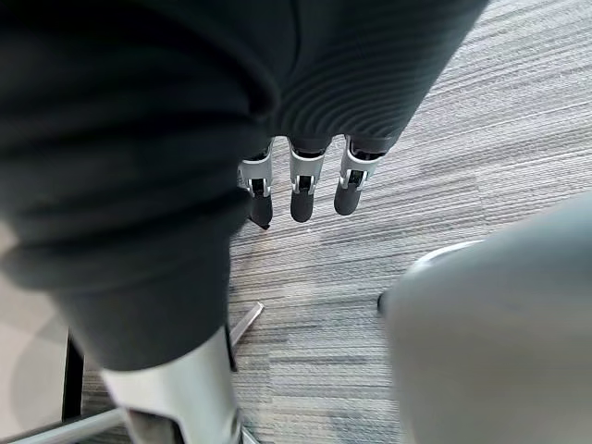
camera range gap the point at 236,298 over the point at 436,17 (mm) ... 628
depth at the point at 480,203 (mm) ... 499
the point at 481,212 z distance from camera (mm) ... 496
